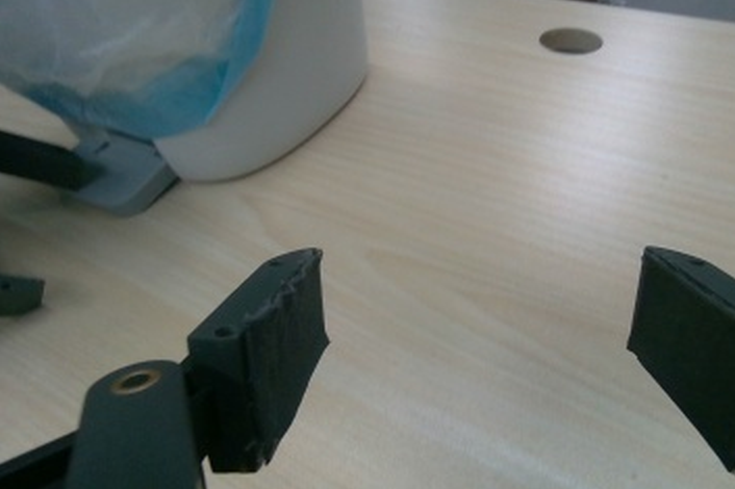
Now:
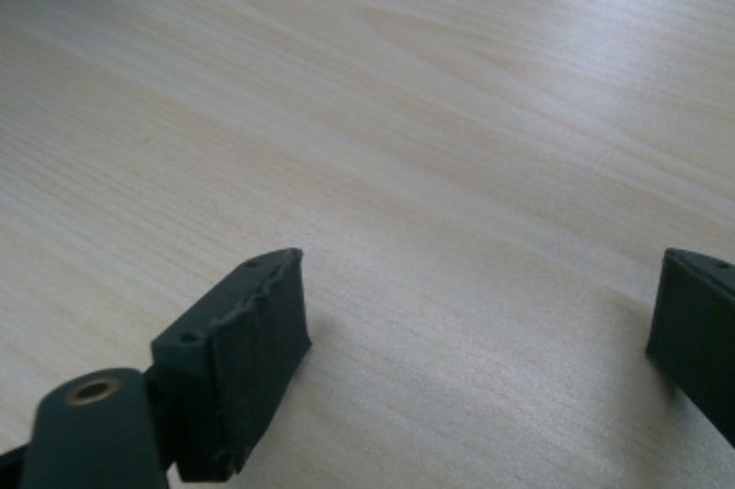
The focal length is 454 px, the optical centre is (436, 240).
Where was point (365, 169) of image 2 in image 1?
[369, 391]
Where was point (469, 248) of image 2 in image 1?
[446, 459]
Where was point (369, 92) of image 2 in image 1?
[373, 322]
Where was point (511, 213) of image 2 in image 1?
[478, 427]
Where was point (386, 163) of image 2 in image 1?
[384, 385]
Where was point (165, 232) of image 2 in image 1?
hidden
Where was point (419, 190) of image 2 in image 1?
[409, 408]
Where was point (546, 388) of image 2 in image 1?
out of view
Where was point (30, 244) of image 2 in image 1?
hidden
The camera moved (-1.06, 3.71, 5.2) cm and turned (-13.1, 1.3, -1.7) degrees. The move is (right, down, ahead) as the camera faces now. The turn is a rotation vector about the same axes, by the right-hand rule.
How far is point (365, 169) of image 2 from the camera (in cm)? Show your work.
In image 1: (369, 391)
Lens distortion: small
With the camera's turn undone = (369, 391) rotated by (13.1, -1.3, 1.7) degrees = (359, 280)
Parallax in y = 280 - 169 = 111 px
Pixels from centre = 280 - 240 = 40 px
Depth = (focal length * move down - pixels from centre * move ahead) / parallax = (454 * 3.71 - 40 * 5.2) / 111 = (1684.34 - 208) / 111 = 1476.34 / 111 = 13.3 cm
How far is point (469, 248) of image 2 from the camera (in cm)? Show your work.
In image 1: (446, 459)
Lens distortion: small
With the camera's turn undone = (446, 459) rotated by (13.1, -1.3, 1.7) degrees = (431, 342)
Parallax in y = 342 - 248 = 94 px
Pixels from centre = 342 - 240 = 102 px
Depth = (focal length * move down - pixels from centre * move ahead) / parallax = (454 * 3.71 - 102 * 5.2) / 94 = (1684.34 - 530.4) / 94 = 1153.94 / 94 = 12.3 cm
